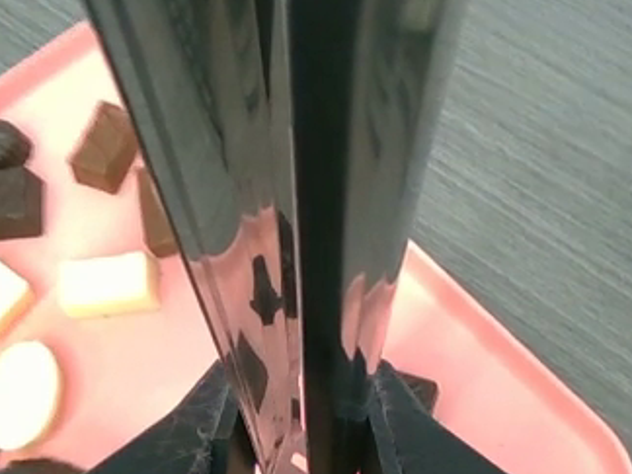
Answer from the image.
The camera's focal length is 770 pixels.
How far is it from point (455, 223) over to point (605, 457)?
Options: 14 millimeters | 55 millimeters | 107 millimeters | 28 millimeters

107 millimeters

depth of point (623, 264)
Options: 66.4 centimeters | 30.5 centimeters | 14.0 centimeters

30.5 centimeters

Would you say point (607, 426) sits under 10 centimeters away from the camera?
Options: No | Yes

No

